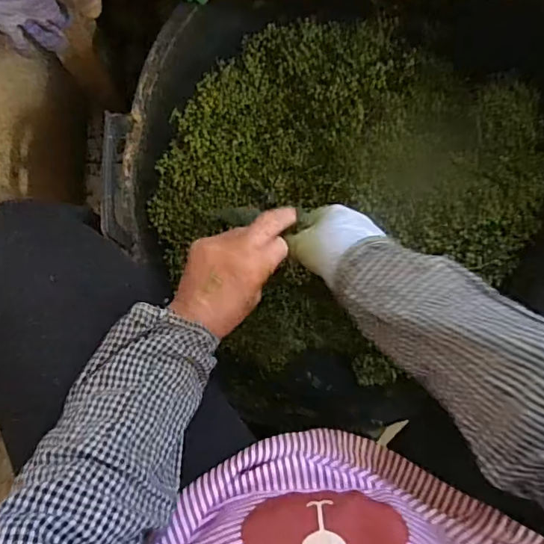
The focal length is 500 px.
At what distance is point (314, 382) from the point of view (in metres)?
0.579

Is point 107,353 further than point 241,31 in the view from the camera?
No

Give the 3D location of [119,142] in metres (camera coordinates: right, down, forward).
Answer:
(-0.147, -0.123, 0.468)

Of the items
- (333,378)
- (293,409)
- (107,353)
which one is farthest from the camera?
(333,378)

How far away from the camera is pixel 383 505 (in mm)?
338

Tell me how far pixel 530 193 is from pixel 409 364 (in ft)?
0.902

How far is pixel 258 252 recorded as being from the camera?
1.325 feet

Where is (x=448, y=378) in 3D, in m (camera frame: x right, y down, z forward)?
(0.113, 0.071, 0.348)

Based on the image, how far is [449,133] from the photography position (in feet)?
1.890

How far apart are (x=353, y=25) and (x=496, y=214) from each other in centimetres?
27.4

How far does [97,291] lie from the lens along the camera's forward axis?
1.471 ft

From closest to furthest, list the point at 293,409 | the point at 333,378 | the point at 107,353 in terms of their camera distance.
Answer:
the point at 107,353
the point at 293,409
the point at 333,378

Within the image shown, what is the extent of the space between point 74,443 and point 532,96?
1.804 ft

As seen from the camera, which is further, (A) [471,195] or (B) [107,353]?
(A) [471,195]

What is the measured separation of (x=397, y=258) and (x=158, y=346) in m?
0.189

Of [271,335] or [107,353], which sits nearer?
[107,353]

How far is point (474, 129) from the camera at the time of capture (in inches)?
22.46

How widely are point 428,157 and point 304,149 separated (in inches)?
5.39

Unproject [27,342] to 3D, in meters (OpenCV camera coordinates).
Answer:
(-0.213, 0.062, 0.409)

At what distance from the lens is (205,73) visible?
58.8 cm

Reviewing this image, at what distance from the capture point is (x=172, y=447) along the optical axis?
34.1 centimetres

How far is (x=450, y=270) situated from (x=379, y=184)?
0.708 feet

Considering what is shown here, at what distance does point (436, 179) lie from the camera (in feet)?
1.860
